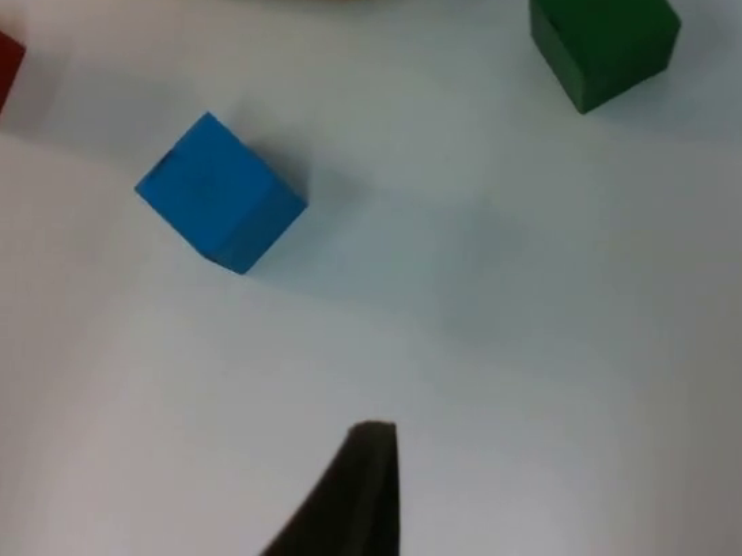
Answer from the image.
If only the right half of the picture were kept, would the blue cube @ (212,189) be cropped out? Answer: yes
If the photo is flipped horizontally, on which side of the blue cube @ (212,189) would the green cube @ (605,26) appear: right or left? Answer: left
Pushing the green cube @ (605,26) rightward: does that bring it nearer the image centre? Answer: no
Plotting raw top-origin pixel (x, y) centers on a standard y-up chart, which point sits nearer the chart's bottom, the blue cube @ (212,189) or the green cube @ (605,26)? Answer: the green cube
